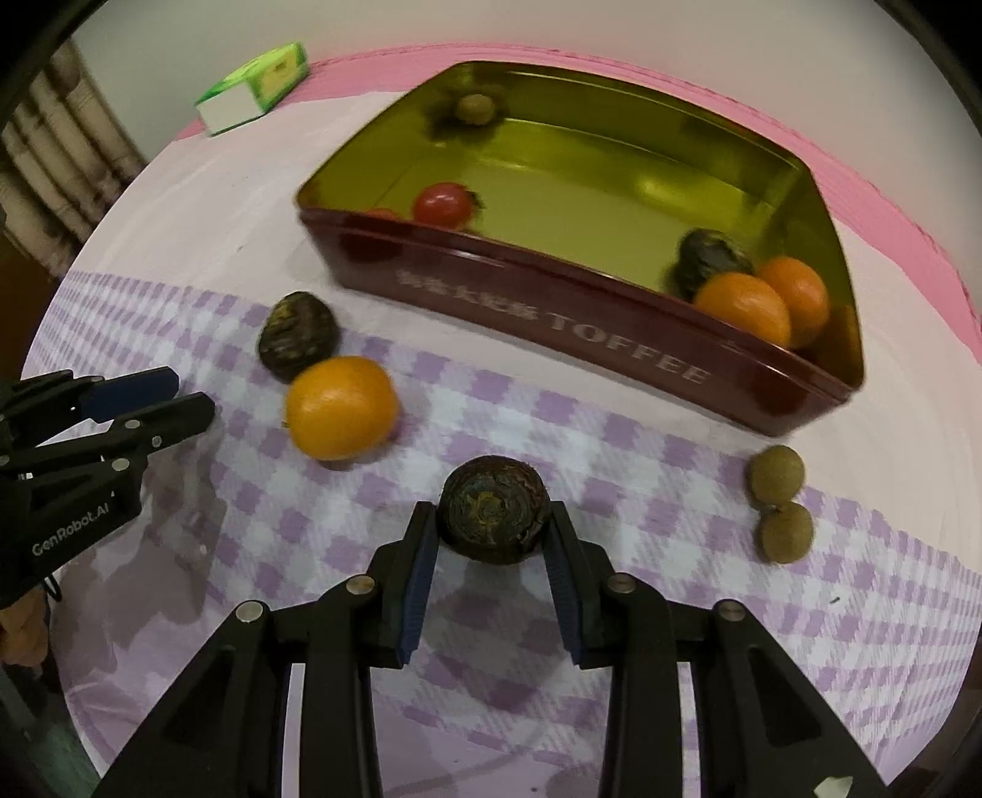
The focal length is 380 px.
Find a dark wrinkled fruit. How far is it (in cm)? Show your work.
Pixel: (492, 514)
Edges: (476, 560), (510, 459)
Apparent size = sqrt((510 - 476)^2 + (560 - 459)^2) = 107 px
Actual size: about 3.3 cm
Distance from the camera = focal length * actual size / apparent size = 380 * 3.3 / 107 = 11.7 cm
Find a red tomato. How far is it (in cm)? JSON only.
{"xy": [441, 203], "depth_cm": 14.8}
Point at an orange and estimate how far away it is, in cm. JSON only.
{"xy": [342, 406], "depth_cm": 11.7}
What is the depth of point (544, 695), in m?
0.107
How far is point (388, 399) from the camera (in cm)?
12.5
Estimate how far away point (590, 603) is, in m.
0.072
